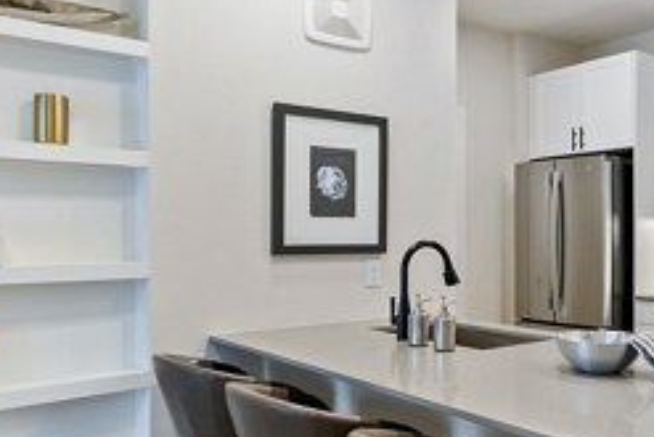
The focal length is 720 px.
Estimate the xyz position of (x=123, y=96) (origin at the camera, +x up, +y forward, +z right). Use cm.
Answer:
(46, 300, -75)

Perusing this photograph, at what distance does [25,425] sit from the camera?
9.27 feet

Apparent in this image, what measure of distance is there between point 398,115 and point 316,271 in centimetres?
85

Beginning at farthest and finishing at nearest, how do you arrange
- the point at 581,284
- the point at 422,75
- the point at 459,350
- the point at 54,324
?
the point at 581,284, the point at 422,75, the point at 54,324, the point at 459,350

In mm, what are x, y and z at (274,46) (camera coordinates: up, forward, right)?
(716, 3145, -193)

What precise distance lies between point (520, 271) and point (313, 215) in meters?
2.21

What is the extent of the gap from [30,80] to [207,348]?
116 centimetres

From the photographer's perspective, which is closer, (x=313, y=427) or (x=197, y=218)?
(x=313, y=427)

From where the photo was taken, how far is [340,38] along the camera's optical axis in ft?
10.8

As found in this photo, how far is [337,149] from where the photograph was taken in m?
3.26

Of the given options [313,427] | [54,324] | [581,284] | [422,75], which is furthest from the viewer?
[581,284]

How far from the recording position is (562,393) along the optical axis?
1692 mm

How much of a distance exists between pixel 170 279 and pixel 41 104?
748mm

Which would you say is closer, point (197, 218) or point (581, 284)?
point (197, 218)

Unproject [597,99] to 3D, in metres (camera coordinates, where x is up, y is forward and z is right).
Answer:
(0.79, 4.53, 1.78)

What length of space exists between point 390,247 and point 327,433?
1.69 metres

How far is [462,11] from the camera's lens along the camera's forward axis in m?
4.70

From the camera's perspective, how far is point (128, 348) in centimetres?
295

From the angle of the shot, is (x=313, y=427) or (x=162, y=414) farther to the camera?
(x=162, y=414)

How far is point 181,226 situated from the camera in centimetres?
292

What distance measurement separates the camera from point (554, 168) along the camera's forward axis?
15.2 ft

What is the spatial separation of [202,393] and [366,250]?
46.8 inches

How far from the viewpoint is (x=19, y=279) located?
2.63 metres
